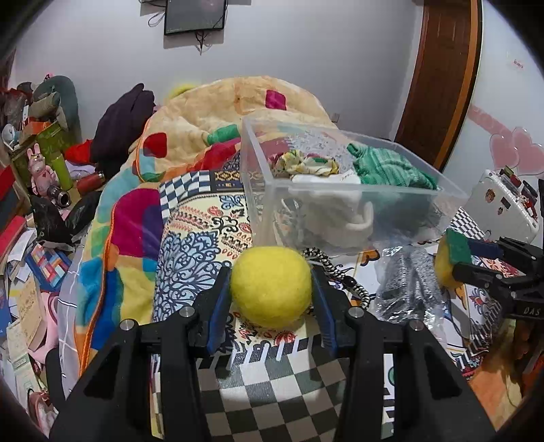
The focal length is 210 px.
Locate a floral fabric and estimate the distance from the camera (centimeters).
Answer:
(302, 163), 19.1 centimeters

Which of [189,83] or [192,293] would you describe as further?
[189,83]

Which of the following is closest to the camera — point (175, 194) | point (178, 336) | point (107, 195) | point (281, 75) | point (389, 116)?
point (178, 336)

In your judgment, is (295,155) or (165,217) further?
(165,217)

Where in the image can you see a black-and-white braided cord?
[336, 272]

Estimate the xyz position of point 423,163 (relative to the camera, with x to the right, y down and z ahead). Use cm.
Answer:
(22.2, -8.3, 24.1)

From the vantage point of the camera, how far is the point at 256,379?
0.09 m

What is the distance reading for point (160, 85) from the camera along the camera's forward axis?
3.588 feet

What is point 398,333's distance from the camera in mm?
62

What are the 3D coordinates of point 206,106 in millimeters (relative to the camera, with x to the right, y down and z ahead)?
(-232, -393, 628)

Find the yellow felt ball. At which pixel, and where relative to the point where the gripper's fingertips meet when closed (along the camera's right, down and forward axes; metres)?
(271, 286), offset (-0.001, 0.000, -0.025)

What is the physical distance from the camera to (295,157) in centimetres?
19.5

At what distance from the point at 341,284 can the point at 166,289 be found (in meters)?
0.14

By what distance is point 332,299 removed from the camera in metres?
0.09

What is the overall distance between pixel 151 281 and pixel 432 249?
0.42 metres

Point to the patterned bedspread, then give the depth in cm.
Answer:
(203, 245), 17.2 cm

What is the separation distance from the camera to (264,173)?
0.387ft

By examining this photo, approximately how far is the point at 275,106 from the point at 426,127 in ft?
6.01

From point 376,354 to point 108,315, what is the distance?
34.9 centimetres

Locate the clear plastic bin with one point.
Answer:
(357, 190)

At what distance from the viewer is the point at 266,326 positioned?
11.0 cm

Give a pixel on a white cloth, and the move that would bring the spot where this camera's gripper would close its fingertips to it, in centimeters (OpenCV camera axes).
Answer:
(336, 203), offset (4.2, -4.5, 0.1)

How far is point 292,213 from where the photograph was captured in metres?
0.13
